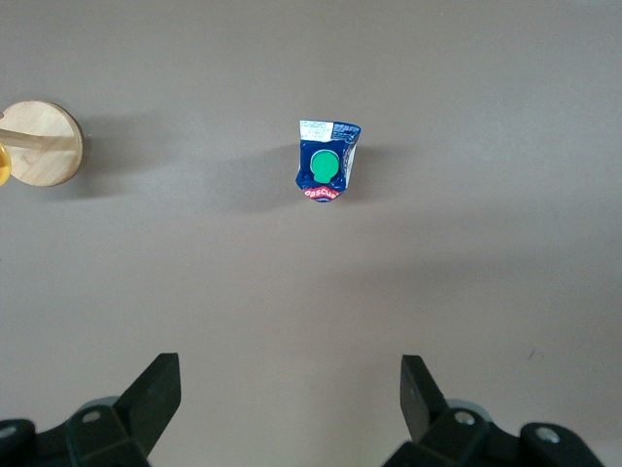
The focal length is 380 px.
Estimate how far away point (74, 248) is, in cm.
61.9
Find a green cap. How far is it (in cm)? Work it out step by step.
Location: (325, 161)
Opposite edges: (324, 150), (324, 182)
Apparent size = 182 − 150 = 32 px
Physical size ≈ 3.6 cm
Distance = focal length × physical size ÷ apparent size = 380 × 3.6 ÷ 32 = 42.8 cm
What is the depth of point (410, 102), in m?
0.596
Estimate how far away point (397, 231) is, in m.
0.624
